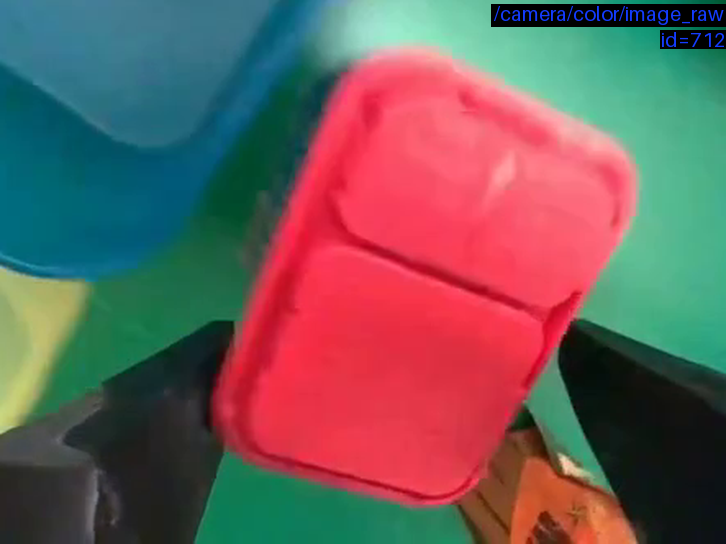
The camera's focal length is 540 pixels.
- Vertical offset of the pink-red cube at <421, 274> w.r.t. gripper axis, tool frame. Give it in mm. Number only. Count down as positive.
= -29
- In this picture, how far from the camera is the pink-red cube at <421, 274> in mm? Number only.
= 69
